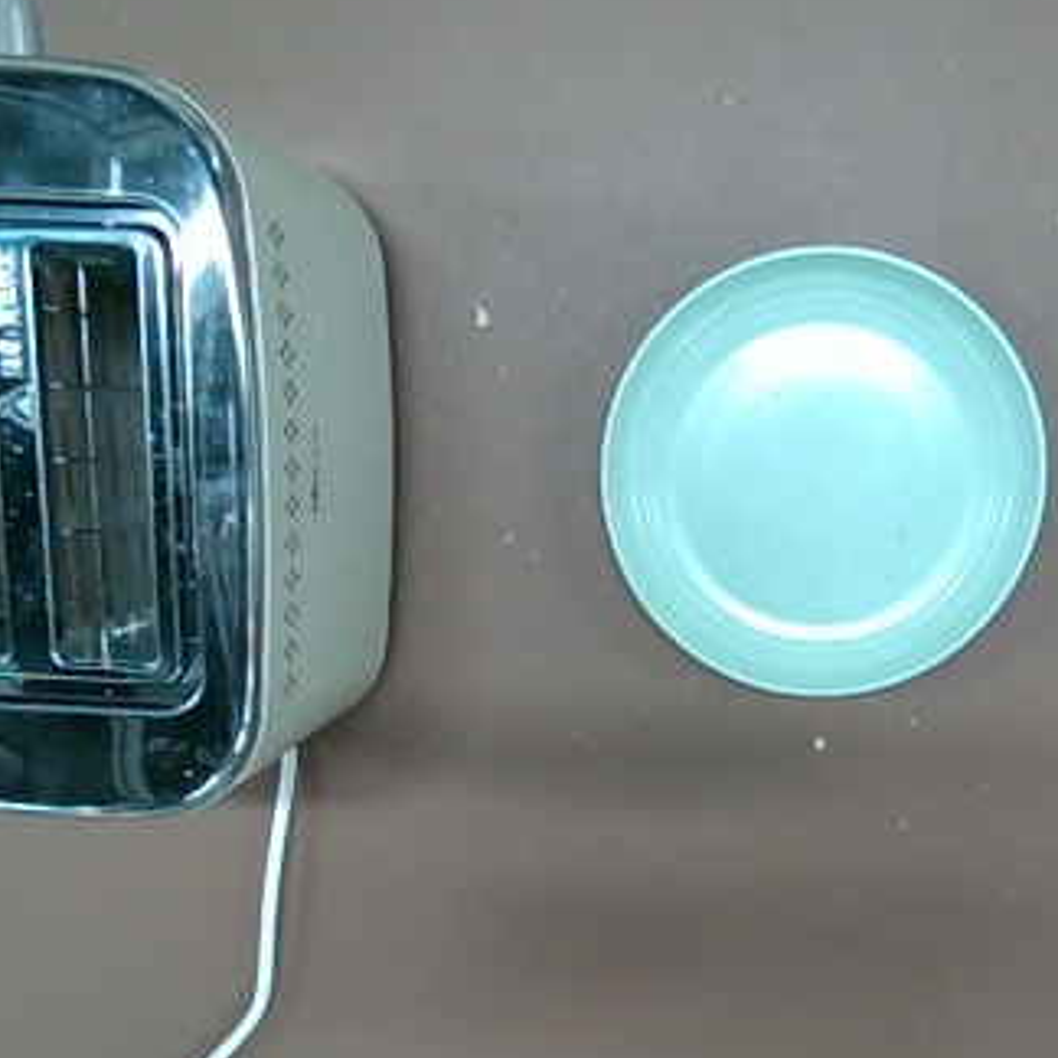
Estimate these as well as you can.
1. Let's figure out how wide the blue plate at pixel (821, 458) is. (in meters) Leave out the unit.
0.198
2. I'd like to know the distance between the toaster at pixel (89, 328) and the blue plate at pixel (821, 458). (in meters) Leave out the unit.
0.303
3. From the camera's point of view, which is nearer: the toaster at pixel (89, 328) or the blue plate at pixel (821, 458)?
toaster
